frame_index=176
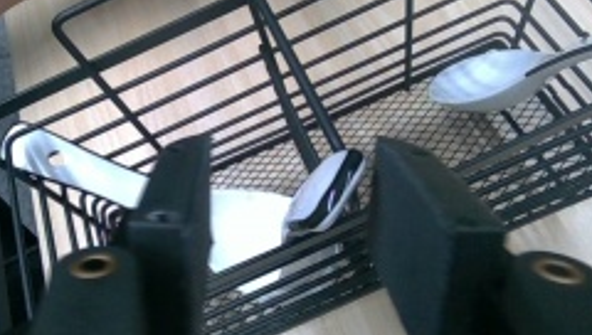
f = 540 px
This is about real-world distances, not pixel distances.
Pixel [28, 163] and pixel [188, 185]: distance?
126 millimeters
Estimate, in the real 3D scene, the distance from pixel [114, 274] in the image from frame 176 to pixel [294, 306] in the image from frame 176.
147 millimeters
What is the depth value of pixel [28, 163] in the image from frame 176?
181 millimeters
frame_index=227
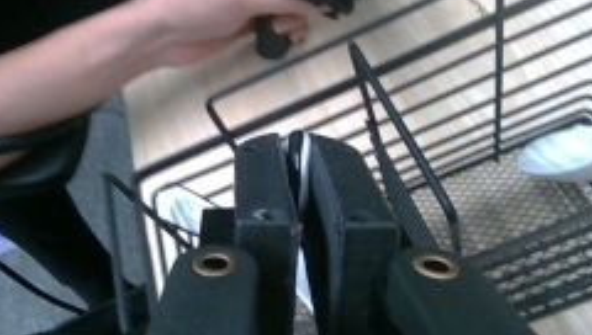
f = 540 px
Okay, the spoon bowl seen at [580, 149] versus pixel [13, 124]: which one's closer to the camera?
the spoon bowl seen at [580, 149]
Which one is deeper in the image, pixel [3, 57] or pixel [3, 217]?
pixel [3, 217]
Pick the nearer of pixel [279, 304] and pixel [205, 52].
pixel [279, 304]
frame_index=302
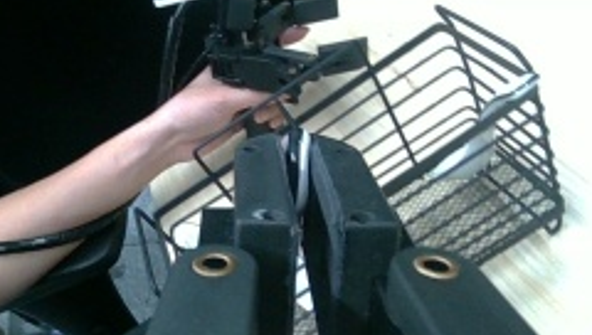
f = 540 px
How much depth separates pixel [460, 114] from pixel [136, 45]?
761 millimeters
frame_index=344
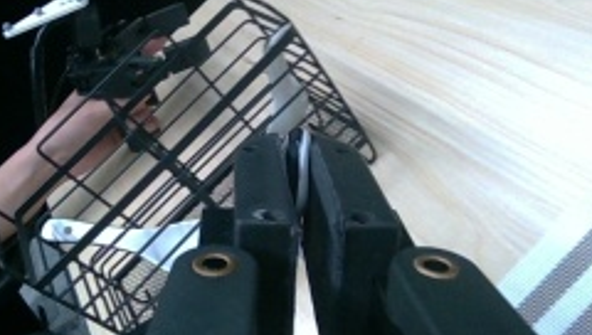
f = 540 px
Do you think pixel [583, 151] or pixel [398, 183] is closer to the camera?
pixel [583, 151]
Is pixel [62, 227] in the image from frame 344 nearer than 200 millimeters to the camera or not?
no
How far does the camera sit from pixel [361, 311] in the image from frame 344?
80 millimeters
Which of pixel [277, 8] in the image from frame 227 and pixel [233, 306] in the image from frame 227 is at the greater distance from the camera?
pixel [277, 8] in the image from frame 227
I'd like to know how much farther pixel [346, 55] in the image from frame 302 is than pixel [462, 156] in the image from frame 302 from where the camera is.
88 millimeters
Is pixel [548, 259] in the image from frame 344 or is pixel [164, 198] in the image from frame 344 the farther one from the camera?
pixel [164, 198] in the image from frame 344
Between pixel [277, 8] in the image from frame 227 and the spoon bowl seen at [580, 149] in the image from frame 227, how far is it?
179 millimeters
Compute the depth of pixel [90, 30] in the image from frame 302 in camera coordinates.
1133 millimeters
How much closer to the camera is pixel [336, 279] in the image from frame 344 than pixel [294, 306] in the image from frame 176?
128 millimeters
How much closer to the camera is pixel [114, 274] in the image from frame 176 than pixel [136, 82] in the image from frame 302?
1203 millimeters
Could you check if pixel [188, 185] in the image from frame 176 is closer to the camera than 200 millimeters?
yes
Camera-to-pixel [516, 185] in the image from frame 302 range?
378 millimeters
